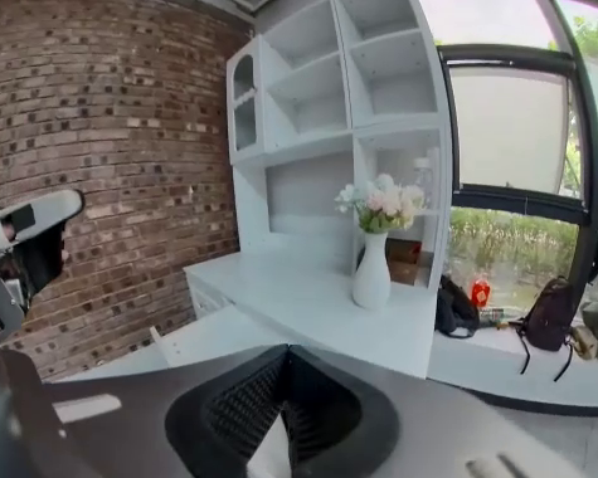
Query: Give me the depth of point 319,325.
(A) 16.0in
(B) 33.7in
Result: A
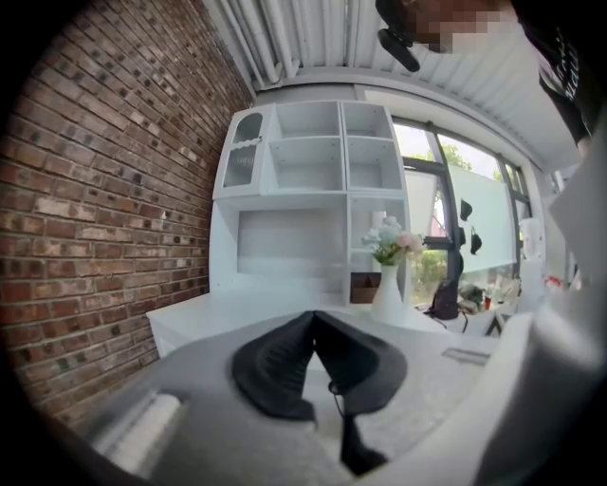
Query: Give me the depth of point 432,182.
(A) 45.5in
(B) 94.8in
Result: A
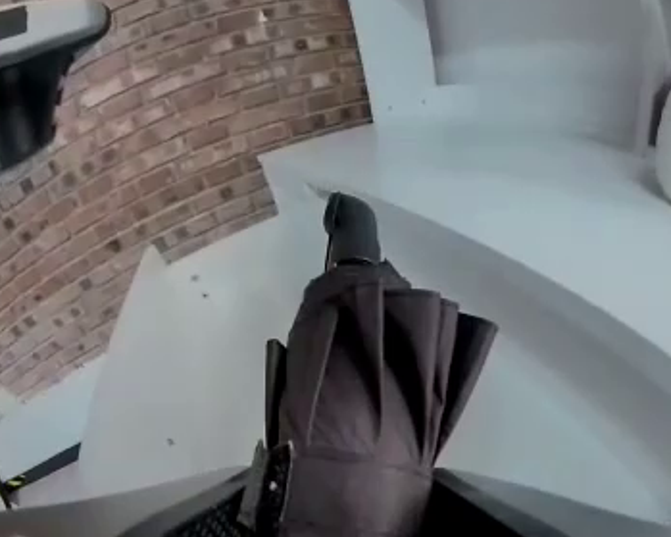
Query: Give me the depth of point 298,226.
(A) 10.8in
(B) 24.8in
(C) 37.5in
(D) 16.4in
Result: D
